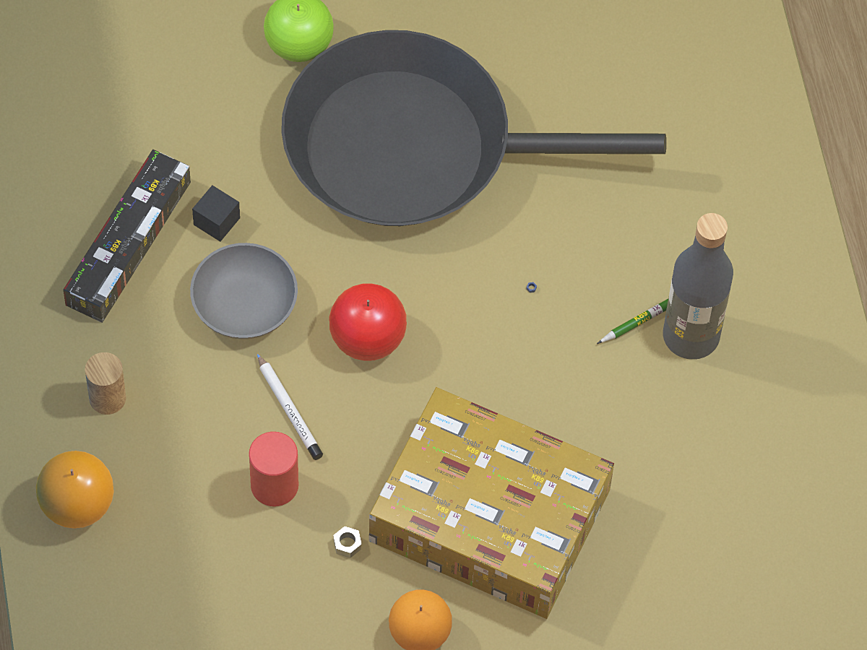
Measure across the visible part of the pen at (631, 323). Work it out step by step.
Real size ≈ 8.6 cm
Edge pixels: (596, 343), (667, 304)
Apparent size = √((667 - 596)² + (343 - 304)²) = 81 px
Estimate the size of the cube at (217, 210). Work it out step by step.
Real size ≈ 4.5 cm
Edge pixels: (204, 231), (227, 195)
Apparent size = √((227 - 204)² + (231 - 195)²) = 43 px
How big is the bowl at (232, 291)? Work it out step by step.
Real size ≈ 11.1 cm
Edge pixels: (190, 291), (297, 291)
Apparent size = 297 - 190 = 107 px
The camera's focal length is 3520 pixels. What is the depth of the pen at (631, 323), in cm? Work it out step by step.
Depth = focal length × real size / apparent size = 3520 × 8.6 / 81 = 373.7 cm
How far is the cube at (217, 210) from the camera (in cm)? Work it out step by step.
Depth = focal length × real size / apparent size = 3520 × 4.5 / 43 = 368.4 cm
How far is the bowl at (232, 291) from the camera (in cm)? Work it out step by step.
Depth = focal length × real size / apparent size = 3520 × 11.1 / 107 = 365.2 cm
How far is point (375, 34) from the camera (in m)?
3.77
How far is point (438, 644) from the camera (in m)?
3.46
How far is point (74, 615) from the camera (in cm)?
349.9
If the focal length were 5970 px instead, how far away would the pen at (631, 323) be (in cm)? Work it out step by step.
Depth = focal length × real size / apparent size = 5970 × 8.6 / 81 = 633.9 cm
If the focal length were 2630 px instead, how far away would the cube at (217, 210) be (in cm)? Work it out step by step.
Depth = focal length × real size / apparent size = 2630 × 4.5 / 43 = 275.2 cm
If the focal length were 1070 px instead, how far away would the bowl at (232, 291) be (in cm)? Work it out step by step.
Depth = focal length × real size / apparent size = 1070 × 11.1 / 107 = 111.0 cm
